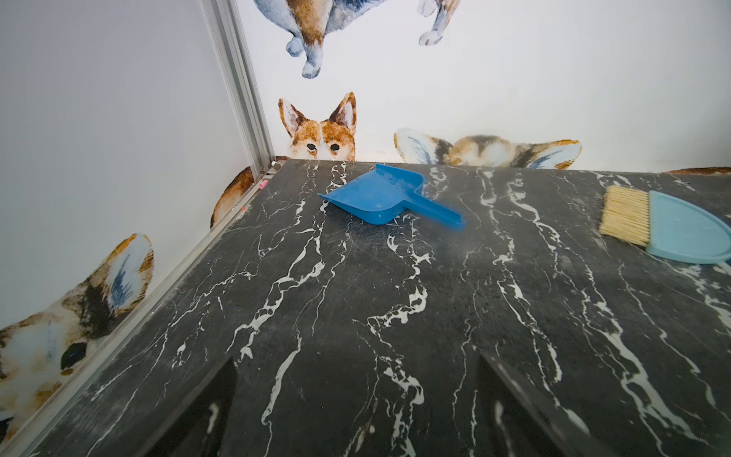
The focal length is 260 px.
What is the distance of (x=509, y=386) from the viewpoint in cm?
8.2

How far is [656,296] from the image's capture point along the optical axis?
220mm

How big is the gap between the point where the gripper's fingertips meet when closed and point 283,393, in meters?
0.12

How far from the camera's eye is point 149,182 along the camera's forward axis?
29.1 centimetres

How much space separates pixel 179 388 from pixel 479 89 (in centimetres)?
47.7

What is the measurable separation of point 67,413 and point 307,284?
187mm

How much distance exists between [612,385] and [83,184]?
44.6cm

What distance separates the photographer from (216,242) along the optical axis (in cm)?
31.6

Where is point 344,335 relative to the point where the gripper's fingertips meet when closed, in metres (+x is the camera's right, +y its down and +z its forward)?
(-0.011, 0.036, 0.116)

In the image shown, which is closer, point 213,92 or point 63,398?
point 63,398

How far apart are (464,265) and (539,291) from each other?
0.215 feet

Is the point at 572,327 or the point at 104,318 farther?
the point at 104,318

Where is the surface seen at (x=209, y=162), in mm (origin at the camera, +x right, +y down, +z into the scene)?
(-218, -84, 378)

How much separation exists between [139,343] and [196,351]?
0.181ft

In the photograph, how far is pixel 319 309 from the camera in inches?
9.11

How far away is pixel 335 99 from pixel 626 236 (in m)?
0.42

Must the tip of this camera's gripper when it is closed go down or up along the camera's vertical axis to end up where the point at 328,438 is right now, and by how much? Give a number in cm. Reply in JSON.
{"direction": "down", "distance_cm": 7.6}

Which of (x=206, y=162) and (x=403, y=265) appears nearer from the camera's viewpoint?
(x=403, y=265)

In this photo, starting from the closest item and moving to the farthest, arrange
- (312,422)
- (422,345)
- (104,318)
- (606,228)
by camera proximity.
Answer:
(312,422) → (422,345) → (104,318) → (606,228)

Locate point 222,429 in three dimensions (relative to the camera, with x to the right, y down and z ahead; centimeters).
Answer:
(-4.5, 6.4, 8.5)

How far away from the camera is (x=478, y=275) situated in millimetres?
249

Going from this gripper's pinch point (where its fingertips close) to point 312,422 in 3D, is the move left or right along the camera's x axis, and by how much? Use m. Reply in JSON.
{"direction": "left", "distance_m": 0.030}

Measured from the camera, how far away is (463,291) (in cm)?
23.7

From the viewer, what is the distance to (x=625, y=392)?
0.17 m

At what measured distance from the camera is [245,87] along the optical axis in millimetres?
422

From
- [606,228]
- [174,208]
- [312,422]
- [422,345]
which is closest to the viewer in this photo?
[312,422]

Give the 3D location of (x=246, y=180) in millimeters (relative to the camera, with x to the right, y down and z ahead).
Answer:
(-201, -72, 462)
